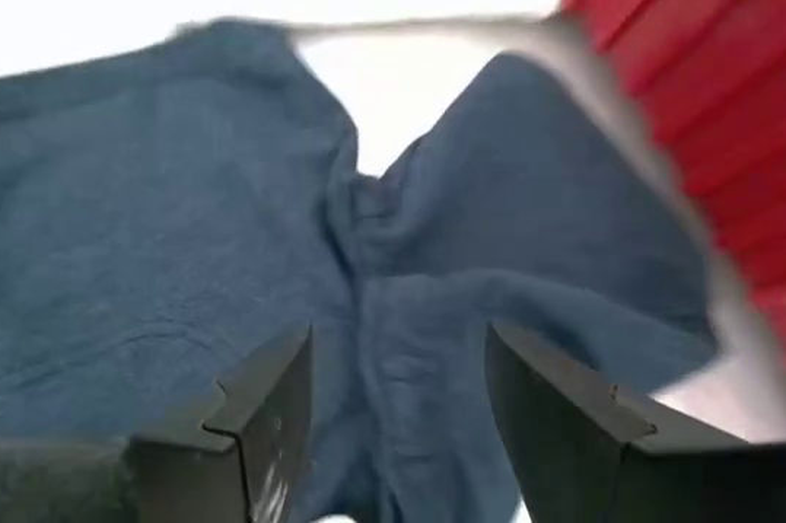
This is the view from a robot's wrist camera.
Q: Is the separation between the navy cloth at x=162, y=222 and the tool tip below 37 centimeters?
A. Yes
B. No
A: A
